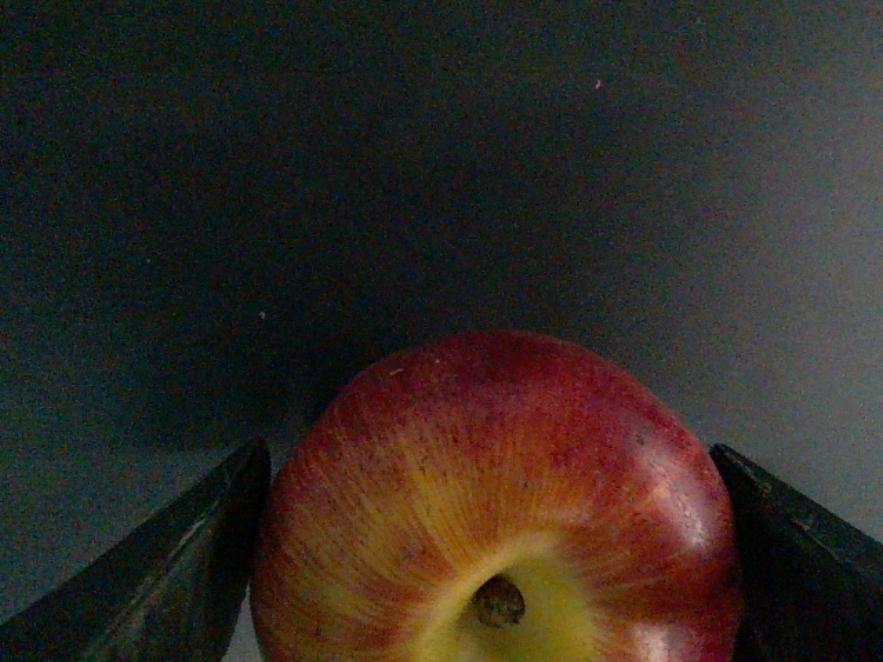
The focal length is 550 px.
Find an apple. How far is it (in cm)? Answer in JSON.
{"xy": [497, 469], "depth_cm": 7.2}
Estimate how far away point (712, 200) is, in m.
0.13
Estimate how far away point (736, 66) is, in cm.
12.4
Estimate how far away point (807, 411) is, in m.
0.13
